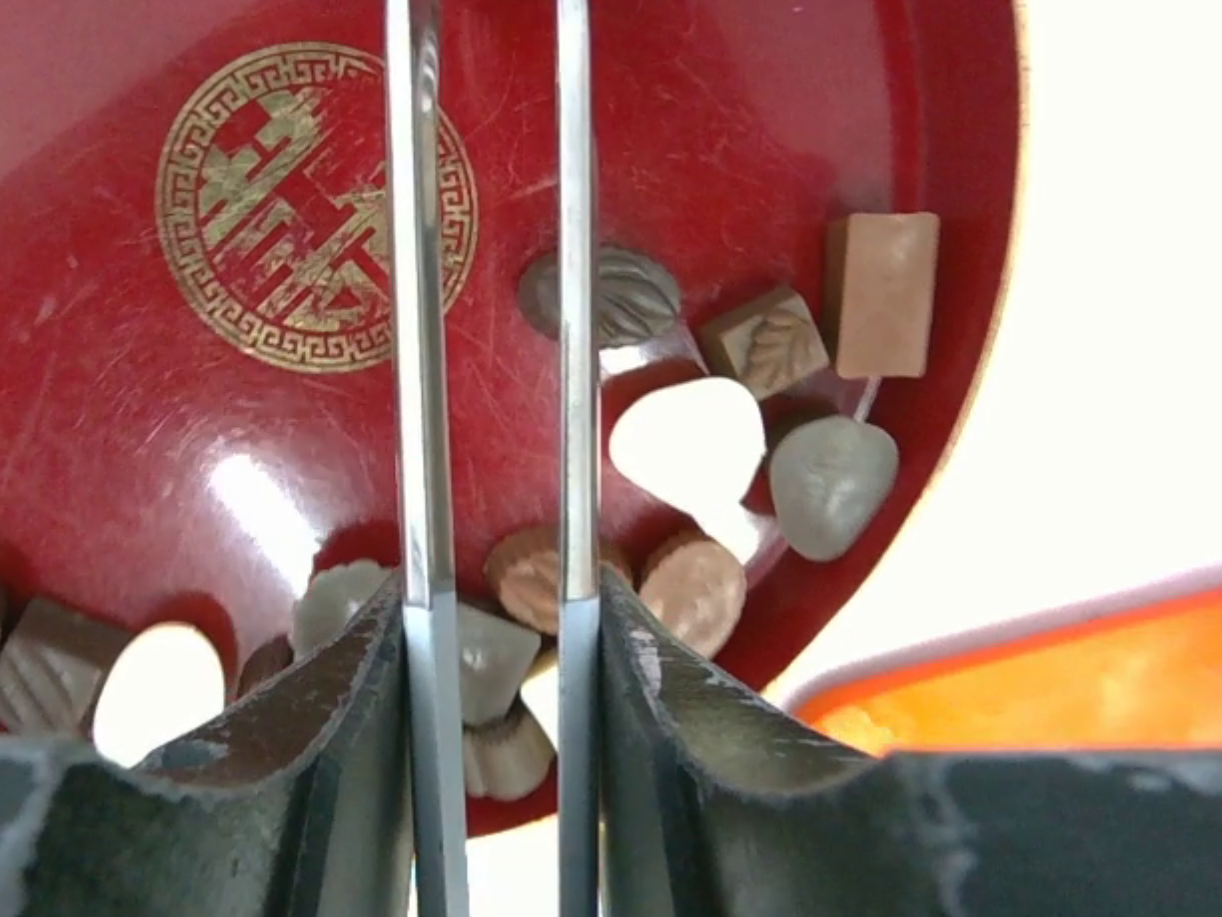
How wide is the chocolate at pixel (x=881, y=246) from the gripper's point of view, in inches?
0.9
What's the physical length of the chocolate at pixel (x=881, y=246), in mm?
35
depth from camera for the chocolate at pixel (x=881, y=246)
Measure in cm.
18.9
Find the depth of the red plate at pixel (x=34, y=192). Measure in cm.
18.5
